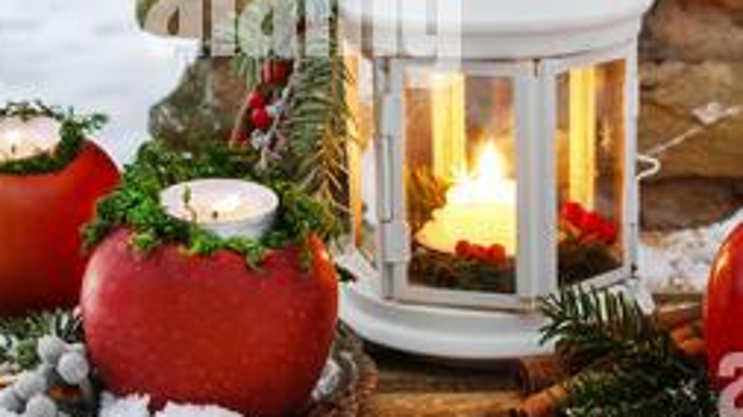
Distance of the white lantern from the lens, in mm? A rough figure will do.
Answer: 986mm
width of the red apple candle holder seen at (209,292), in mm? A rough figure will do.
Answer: 89mm
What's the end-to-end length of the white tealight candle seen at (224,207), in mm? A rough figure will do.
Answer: 38mm
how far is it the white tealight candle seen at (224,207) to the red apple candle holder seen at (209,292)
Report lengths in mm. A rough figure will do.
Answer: 45mm
